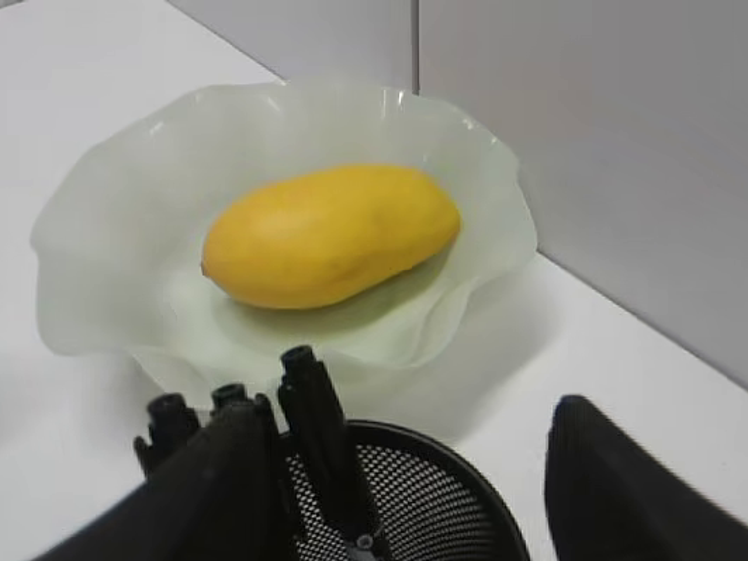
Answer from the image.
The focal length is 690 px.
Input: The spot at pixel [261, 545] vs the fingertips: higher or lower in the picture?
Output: lower
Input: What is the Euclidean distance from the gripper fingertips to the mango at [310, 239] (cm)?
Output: 19
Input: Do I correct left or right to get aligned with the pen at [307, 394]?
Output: left
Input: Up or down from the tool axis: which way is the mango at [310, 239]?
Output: down
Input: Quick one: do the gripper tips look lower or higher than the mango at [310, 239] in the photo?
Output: lower
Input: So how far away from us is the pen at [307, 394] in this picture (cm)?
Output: 15
